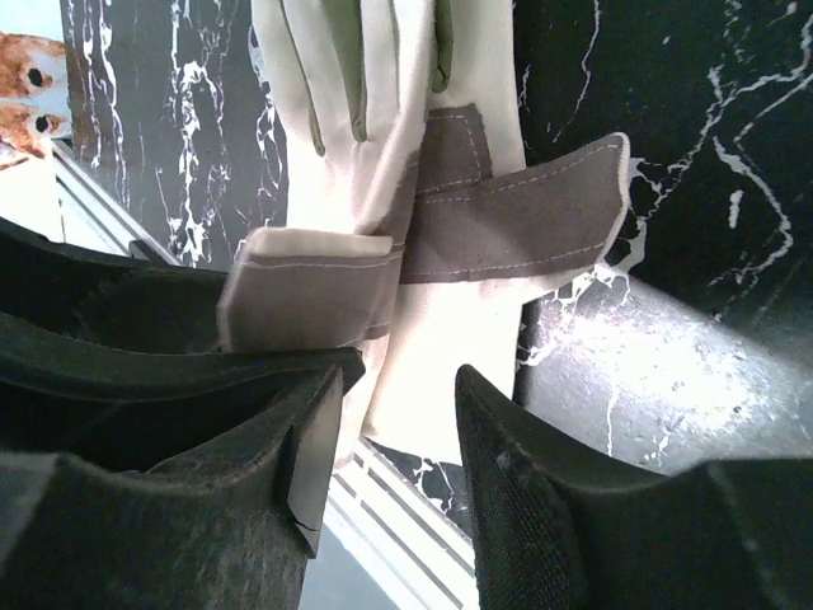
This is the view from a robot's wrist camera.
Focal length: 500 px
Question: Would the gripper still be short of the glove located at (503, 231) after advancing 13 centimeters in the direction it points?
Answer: no

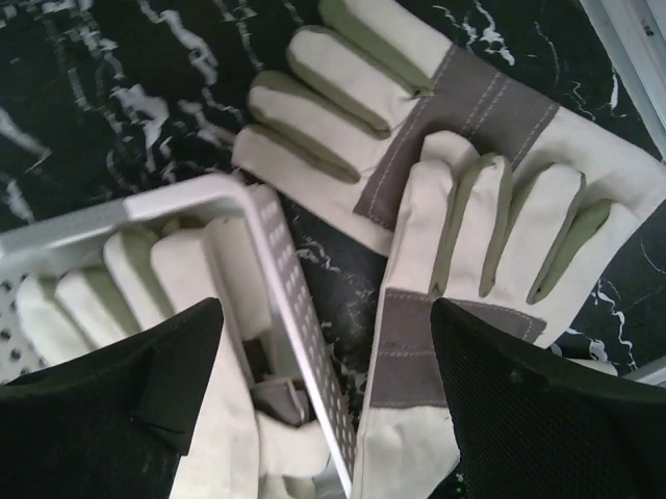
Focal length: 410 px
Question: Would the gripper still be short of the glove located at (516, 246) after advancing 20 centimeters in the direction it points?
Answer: no

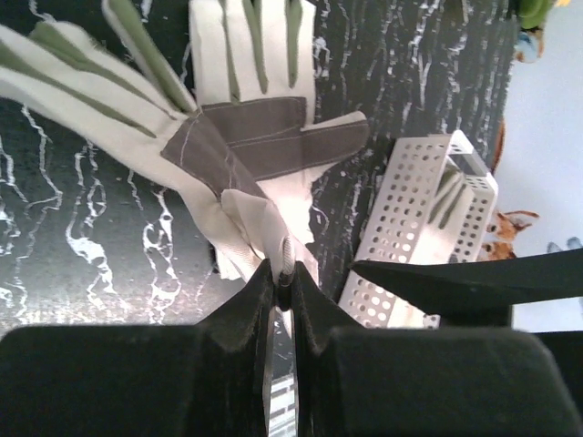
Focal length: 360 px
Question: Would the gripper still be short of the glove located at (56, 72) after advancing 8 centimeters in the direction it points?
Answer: yes

